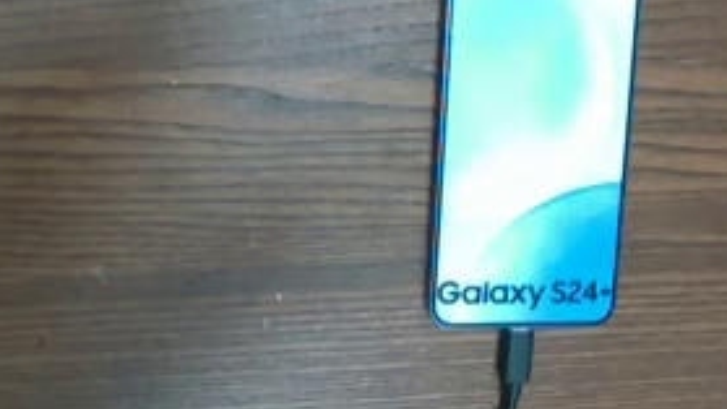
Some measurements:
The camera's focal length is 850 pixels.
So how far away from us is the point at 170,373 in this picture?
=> 31.5 cm
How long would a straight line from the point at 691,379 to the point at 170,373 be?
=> 21.4 cm
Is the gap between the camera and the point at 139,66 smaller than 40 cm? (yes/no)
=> Yes
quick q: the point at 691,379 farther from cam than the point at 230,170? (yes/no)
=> Yes
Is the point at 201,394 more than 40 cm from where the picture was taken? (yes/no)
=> No
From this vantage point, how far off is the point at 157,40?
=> 29.3 cm
